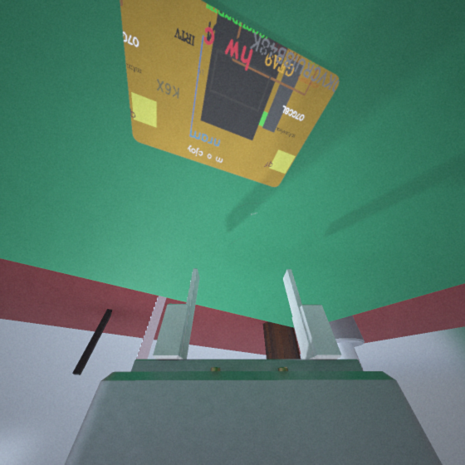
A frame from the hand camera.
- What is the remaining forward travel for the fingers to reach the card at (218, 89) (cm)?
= 1.9
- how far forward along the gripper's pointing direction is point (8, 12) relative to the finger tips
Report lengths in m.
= 0.021
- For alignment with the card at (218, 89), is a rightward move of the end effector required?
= No
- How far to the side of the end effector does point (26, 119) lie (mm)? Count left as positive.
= 111
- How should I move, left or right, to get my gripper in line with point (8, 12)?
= left
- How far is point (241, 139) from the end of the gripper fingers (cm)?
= 9.9
